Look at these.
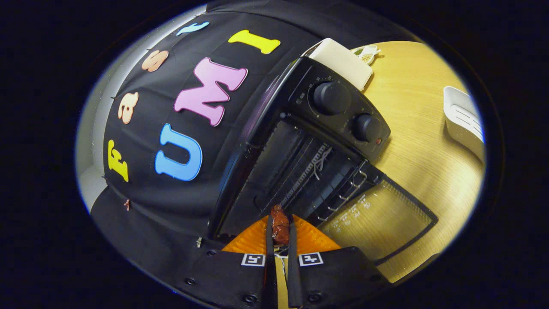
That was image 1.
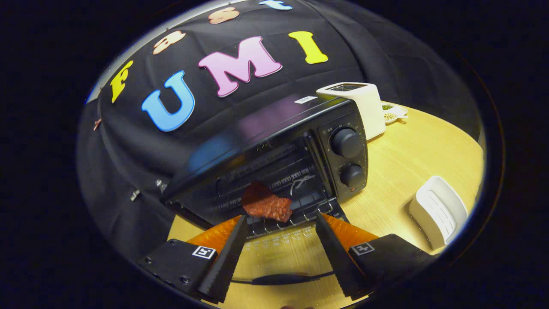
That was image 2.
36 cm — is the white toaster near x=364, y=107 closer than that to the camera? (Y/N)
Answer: Y
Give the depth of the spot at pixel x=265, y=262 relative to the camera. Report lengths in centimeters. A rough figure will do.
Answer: 18 cm
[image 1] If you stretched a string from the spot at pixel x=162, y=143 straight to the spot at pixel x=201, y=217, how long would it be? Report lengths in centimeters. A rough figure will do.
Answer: 59 cm
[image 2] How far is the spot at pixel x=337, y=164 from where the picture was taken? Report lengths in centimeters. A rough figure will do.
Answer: 15 cm
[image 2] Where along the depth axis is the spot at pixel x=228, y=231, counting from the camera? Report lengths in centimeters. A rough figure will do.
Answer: 11 cm
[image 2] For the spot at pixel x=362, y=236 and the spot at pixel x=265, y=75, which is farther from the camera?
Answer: the spot at pixel x=265, y=75
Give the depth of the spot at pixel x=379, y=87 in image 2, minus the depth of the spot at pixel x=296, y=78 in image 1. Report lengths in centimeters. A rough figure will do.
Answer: 55 cm
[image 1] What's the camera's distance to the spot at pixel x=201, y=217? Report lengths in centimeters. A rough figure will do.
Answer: 75 cm
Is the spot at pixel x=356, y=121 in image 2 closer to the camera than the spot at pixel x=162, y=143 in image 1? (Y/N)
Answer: Y
